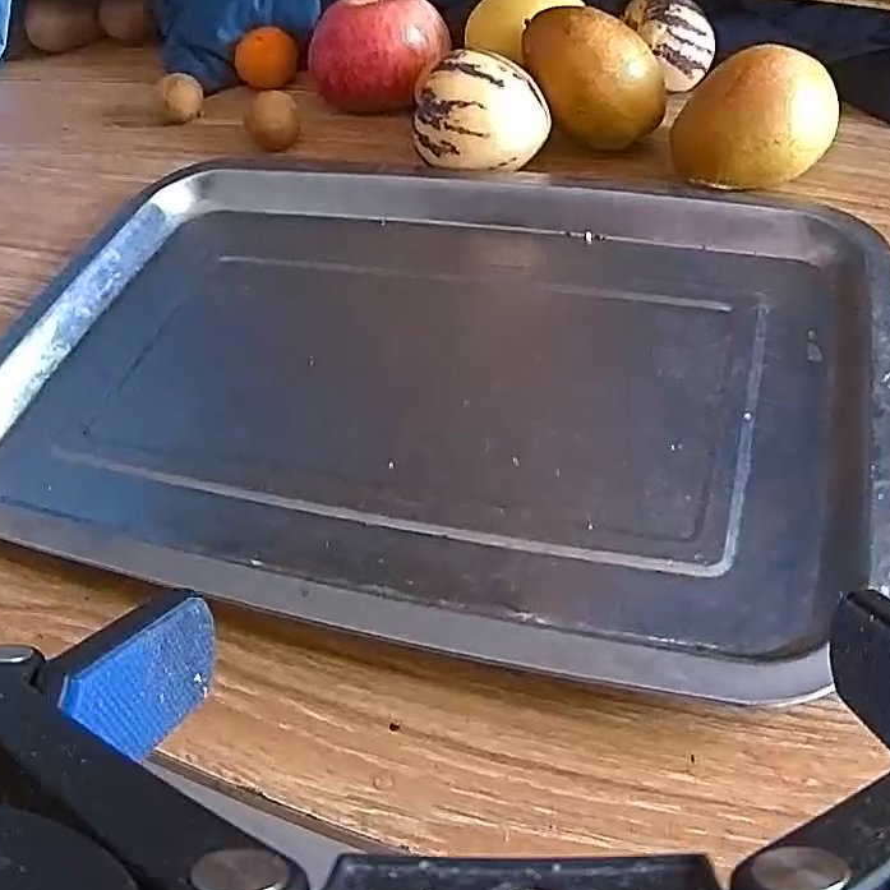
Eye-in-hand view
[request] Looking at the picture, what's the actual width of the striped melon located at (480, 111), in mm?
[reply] 54
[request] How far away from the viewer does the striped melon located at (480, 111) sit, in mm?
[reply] 361
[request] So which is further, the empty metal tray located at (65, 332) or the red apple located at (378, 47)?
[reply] red apple
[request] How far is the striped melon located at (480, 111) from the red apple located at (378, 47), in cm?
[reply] 9.1
